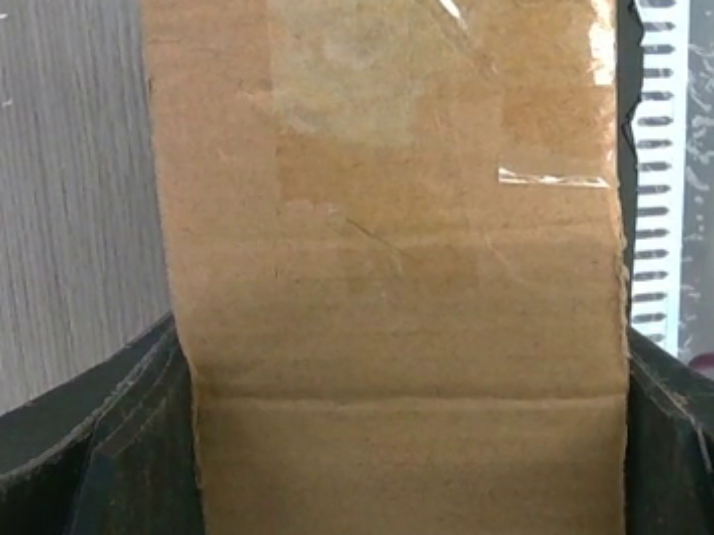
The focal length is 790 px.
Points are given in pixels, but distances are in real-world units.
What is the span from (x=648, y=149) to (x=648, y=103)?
0.87 inches

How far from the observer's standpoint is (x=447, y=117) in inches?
3.83

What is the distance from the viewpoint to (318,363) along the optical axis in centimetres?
11.0

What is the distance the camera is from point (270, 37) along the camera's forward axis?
0.326 feet

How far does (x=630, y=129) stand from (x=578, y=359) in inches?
11.32

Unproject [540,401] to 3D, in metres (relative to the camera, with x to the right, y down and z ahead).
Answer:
(0.025, 0.018, 0.105)

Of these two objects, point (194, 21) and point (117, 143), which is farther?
point (117, 143)

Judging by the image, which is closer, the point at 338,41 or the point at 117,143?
the point at 338,41

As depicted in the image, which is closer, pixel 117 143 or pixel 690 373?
pixel 690 373

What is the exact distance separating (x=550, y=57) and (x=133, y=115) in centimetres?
27.4

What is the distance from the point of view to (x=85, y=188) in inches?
13.50

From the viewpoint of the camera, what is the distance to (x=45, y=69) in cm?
33.0

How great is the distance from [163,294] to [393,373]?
26.6cm

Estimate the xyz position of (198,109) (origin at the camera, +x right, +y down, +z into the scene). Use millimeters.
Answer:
(-21, -21, 104)

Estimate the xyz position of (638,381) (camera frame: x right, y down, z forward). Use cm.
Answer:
(3.7, 1.5, 10.3)

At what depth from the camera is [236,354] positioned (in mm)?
112

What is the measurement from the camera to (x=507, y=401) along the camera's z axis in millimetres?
106

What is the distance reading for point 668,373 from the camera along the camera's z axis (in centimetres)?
10.2

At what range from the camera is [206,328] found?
112 mm

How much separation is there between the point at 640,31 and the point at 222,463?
312mm
